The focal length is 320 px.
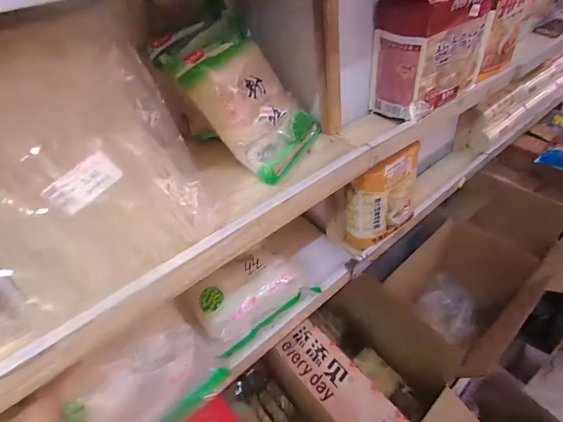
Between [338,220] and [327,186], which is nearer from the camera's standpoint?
[327,186]

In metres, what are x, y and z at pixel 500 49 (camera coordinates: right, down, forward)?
(0.442, -0.327, 0.596)

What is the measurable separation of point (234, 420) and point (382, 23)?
719 mm

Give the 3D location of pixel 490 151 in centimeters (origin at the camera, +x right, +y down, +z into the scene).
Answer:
(62.2, -17.7, 88.3)

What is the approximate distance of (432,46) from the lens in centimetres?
45.6

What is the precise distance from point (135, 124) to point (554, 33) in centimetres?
102.2

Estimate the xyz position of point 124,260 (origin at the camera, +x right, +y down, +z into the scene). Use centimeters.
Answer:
(-16.0, 5.1, 34.6)

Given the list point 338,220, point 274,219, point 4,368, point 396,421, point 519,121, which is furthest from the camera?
point 519,121

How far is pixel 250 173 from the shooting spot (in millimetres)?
483

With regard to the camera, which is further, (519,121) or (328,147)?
(519,121)

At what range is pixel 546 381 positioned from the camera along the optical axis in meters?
0.912

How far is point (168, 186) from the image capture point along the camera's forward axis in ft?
1.173

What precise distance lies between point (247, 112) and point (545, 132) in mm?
1211

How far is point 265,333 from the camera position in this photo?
1.820ft

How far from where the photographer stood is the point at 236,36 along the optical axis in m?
0.439

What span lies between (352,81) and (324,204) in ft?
0.820

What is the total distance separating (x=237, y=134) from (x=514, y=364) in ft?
3.796

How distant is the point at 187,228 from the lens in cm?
37.5

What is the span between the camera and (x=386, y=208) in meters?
0.660

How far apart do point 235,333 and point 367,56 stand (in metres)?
0.526

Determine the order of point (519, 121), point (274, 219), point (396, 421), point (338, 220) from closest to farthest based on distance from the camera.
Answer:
point (274, 219), point (396, 421), point (338, 220), point (519, 121)

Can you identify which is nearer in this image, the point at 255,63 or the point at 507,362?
the point at 255,63

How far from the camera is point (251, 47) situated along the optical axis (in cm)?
44.5
